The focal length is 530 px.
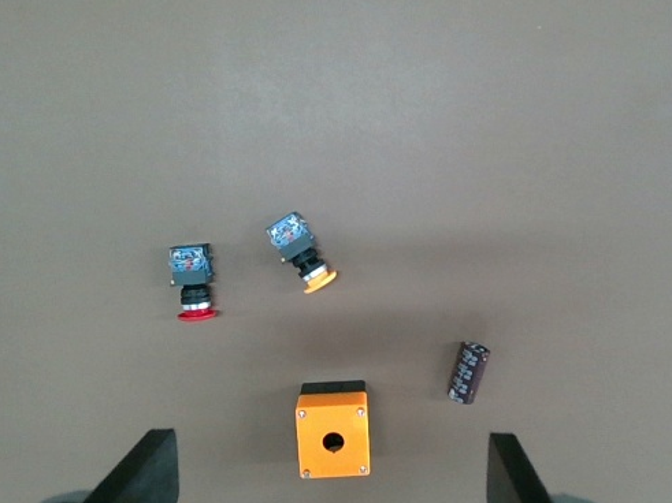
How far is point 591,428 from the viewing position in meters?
0.585

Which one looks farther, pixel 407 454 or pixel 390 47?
pixel 407 454

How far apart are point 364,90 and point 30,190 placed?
0.357m

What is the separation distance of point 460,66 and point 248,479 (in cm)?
50.8

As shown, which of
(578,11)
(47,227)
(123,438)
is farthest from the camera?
(123,438)

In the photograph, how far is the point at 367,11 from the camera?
1.705ft

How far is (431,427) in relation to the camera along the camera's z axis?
592 mm

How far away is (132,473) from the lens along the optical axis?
5.04 inches

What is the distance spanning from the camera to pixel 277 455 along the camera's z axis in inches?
23.79

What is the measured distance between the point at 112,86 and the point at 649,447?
707mm

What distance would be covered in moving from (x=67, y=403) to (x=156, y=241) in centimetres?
21.3

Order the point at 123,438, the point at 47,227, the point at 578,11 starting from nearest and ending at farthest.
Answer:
the point at 578,11 < the point at 47,227 < the point at 123,438

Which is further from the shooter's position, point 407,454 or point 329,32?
point 407,454

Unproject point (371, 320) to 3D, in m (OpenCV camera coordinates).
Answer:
(0.039, 0.075, 0.573)

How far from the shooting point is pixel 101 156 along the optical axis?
0.554 m

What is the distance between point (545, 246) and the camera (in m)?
0.552

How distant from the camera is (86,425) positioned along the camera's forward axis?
1.988ft

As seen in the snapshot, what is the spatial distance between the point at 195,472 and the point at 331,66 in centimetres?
47.1

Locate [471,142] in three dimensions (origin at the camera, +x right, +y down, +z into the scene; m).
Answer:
(0.140, -0.112, 0.537)

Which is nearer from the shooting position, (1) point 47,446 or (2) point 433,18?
(2) point 433,18

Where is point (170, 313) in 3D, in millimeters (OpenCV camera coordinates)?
(-176, 67, 580)

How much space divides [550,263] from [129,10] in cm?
49.9

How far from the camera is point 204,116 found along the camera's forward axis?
0.543 metres
